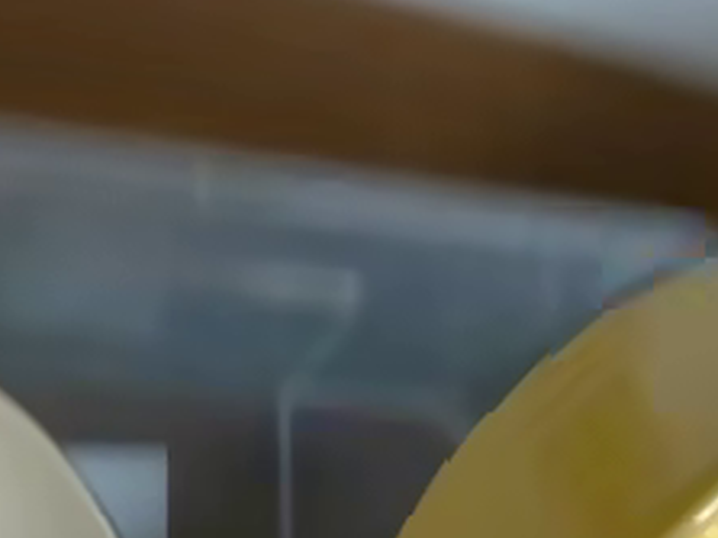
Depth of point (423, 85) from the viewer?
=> Roughly 428 millimeters from the viewpoint.
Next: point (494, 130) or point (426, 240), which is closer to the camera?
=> Point (426, 240), it seems.
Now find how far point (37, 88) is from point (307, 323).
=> It comes to 123 millimeters.
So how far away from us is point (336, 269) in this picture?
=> Its depth is about 366 millimeters.
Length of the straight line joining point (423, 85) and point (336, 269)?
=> My estimate is 101 millimeters.
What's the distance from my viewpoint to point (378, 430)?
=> I'd estimate 367 millimeters.
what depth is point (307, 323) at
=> 369 millimeters from the camera.
